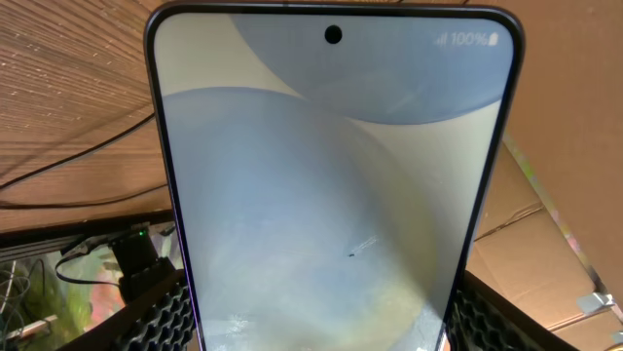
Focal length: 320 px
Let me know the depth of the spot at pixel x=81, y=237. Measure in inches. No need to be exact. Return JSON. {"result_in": 19}
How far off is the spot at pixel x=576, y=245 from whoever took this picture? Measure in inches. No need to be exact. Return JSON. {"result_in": 33}
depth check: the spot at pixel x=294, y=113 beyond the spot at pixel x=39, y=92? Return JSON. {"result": false}
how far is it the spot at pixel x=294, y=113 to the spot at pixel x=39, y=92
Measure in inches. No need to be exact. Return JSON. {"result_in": 10}
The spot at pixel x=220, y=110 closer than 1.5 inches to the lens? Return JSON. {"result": false}
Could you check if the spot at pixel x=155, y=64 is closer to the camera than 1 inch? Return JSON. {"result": false}
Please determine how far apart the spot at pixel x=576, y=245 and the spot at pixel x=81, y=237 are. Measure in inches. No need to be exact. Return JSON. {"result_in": 44}
